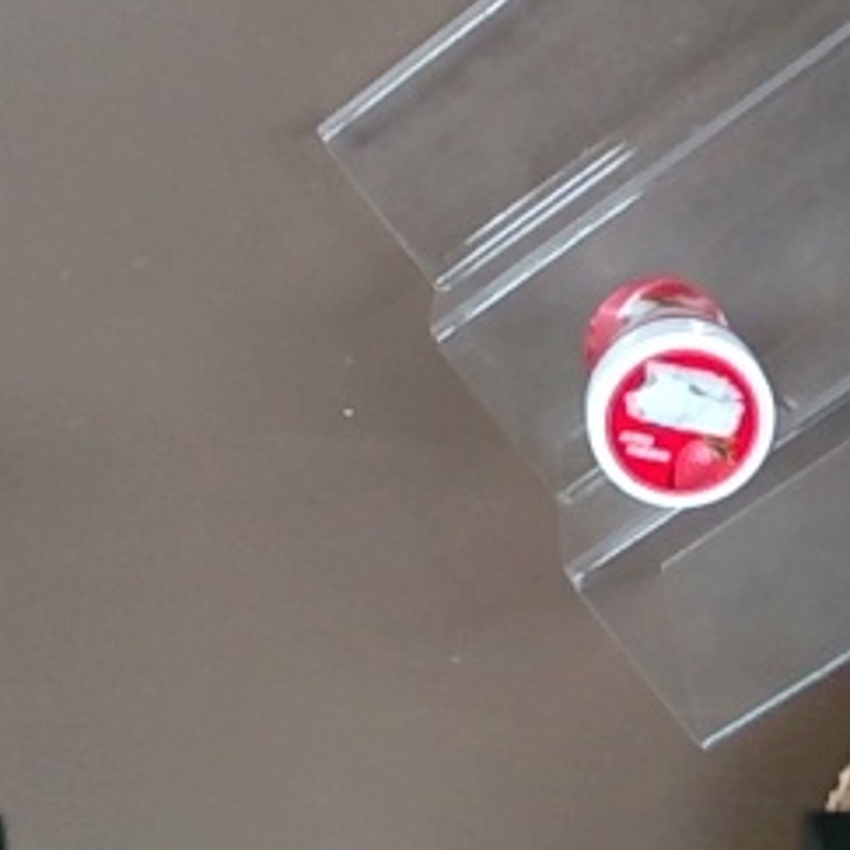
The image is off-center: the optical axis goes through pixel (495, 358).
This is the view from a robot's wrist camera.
Q: Determine the vector, in centimeters, from the camera's origin to the lid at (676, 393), with components along x right, y down, z forward.
A: (5.3, 1.0, 39.3)
